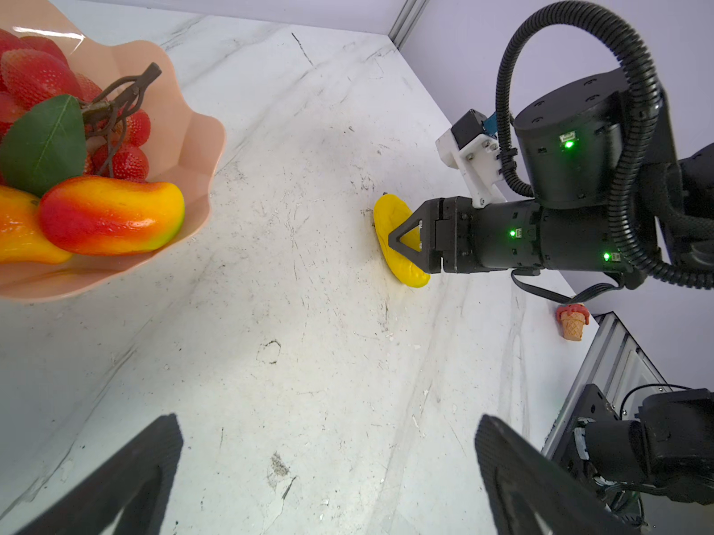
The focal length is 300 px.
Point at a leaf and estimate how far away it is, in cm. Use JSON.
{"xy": [42, 149], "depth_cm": 19.0}
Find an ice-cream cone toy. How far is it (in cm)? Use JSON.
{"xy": [572, 314], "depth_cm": 47.3}
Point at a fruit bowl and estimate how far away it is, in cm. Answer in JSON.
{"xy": [185, 146], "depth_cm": 28.9}
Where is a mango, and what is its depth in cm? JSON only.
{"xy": [102, 216], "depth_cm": 18.5}
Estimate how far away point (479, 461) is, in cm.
9.6
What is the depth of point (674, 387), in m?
0.553
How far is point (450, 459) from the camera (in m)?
0.312
